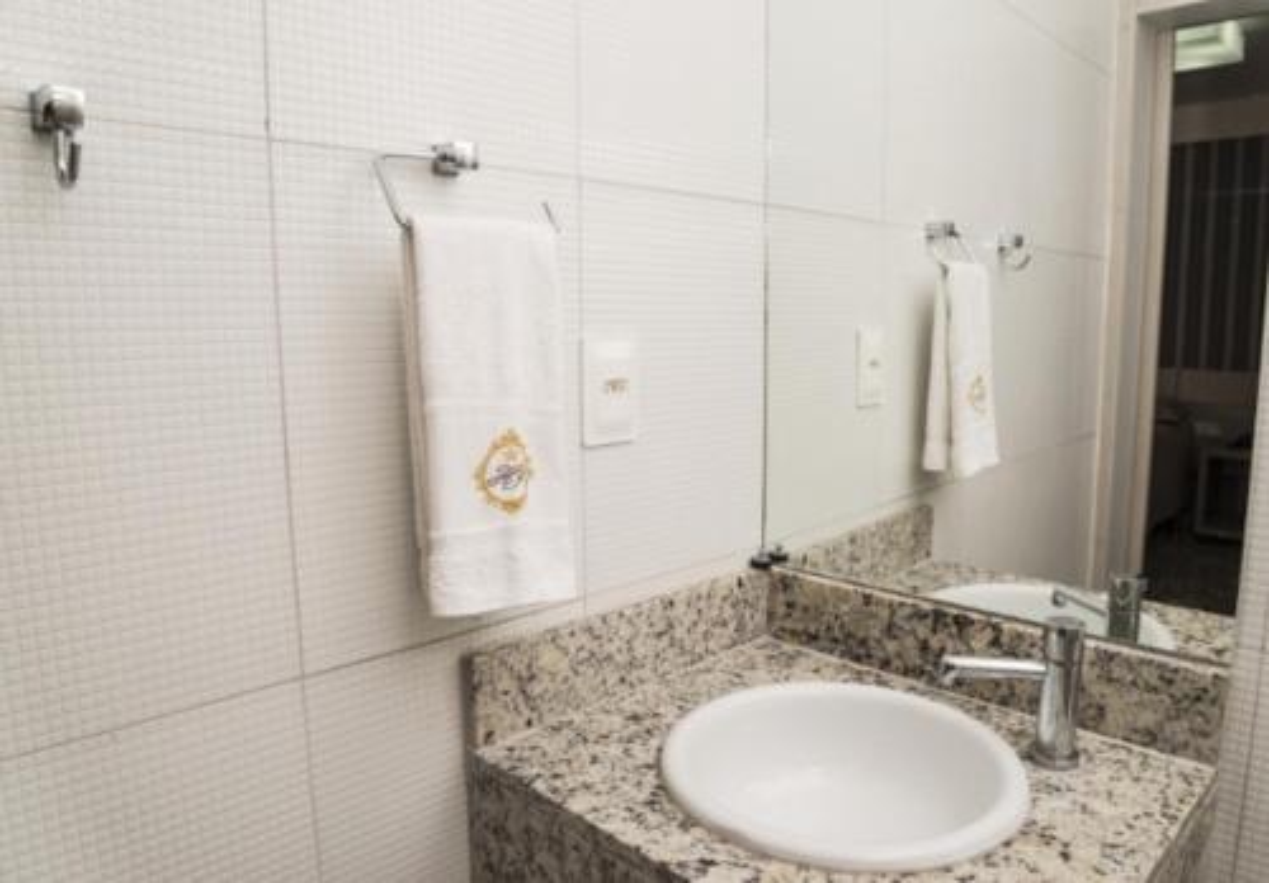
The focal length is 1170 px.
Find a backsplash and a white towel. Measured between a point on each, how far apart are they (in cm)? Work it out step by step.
Backsplash: pixel (937, 627), depth ≈ 138.8 cm
White towel: pixel (486, 417), depth ≈ 113.9 cm
Gap in the image plane ≈ 56.0 cm
Depth gap = 138.8 - 113.9 = 24.9 cm
Distance = sqrt(gap in the image plane^2 + depth gap^2) = sqrt(56.0^2 + 24.9^2) = 61.3 cm
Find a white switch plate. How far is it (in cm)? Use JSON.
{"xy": [610, 392], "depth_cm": 135.0}
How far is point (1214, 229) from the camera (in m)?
1.23
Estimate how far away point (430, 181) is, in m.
1.18
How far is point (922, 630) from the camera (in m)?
1.40
